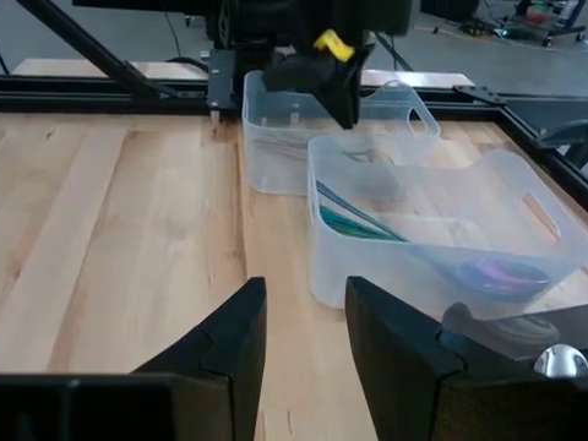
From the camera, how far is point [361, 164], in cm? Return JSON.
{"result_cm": 40.2}
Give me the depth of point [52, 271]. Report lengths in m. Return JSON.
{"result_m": 0.315}
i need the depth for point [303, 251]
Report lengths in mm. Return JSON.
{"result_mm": 366}
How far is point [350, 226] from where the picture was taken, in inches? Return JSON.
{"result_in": 15.1}
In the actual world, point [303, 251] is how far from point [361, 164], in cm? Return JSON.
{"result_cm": 11.0}
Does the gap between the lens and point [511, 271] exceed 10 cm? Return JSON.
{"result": true}
